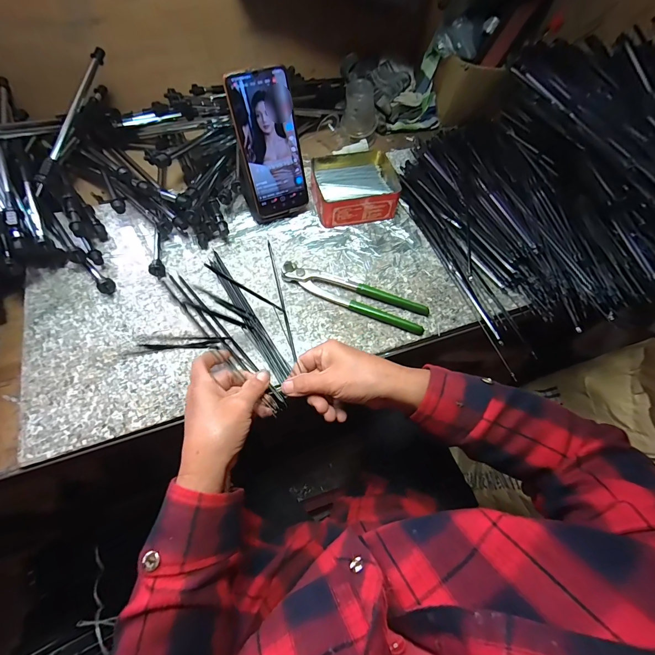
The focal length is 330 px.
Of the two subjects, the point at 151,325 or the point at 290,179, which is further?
the point at 290,179

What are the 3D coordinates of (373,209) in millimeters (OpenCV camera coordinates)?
(68, -177, 491)

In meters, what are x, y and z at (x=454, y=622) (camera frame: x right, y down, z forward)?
(0.071, 0.164, 0.181)

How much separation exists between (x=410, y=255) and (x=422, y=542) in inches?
14.28

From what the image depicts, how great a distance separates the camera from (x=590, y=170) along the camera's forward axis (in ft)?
1.498

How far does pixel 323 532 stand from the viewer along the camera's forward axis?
0.358 m

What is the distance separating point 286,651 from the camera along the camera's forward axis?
0.210 metres

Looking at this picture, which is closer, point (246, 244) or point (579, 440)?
point (579, 440)

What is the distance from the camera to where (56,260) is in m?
0.441

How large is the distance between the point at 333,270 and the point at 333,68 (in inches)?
18.70

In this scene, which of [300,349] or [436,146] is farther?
[436,146]

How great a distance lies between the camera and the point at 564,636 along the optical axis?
0.149 m

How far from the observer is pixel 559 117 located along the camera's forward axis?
1.582 ft

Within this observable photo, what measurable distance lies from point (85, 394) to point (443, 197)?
55.2 centimetres

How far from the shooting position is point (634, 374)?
0.510 meters

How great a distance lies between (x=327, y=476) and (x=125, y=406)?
0.354m

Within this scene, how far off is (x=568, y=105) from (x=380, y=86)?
33.9 centimetres

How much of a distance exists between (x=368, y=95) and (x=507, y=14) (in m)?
0.299

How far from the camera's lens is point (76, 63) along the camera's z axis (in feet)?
1.738

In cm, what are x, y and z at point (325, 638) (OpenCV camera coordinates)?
(-0.1, 20.3, 21.3)

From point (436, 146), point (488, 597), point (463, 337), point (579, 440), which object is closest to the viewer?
point (488, 597)

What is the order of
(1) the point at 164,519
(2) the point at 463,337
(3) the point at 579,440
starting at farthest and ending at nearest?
(2) the point at 463,337 → (3) the point at 579,440 → (1) the point at 164,519

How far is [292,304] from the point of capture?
0.435m
